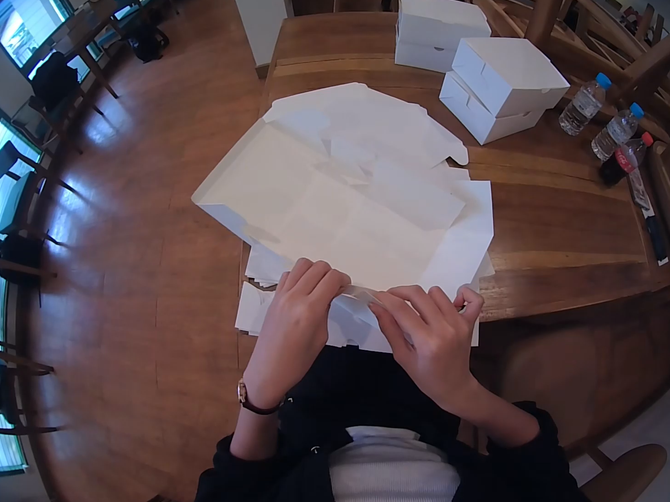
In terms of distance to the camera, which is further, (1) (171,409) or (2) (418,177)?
(1) (171,409)

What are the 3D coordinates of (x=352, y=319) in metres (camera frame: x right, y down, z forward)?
(0.021, 0.081, 0.328)

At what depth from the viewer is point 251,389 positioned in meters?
0.244

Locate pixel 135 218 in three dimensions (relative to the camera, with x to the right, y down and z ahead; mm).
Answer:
(-1121, -191, 1289)

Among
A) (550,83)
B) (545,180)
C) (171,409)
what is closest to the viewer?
(550,83)

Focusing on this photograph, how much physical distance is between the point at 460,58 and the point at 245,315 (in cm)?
49.6

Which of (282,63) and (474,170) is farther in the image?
(282,63)

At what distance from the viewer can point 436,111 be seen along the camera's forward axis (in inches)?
16.72

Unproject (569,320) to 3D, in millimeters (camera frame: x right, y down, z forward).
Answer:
(831, 241, 721)

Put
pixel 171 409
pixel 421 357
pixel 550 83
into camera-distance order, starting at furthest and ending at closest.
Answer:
pixel 171 409
pixel 550 83
pixel 421 357

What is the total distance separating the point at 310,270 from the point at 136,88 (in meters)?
2.850

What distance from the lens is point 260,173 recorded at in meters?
0.375

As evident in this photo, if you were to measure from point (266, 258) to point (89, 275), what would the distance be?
163.0 centimetres

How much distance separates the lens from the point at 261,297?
1.122 feet

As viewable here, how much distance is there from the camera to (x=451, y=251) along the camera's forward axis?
325 millimetres

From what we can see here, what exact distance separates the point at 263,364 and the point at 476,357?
23.97 inches

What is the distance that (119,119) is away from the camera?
1696mm

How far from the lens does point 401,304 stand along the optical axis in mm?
246

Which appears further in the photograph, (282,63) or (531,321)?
(531,321)

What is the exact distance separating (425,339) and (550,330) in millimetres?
790

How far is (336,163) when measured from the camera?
0.383 m

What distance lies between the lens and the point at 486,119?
1.177 ft

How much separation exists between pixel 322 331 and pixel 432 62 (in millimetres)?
532
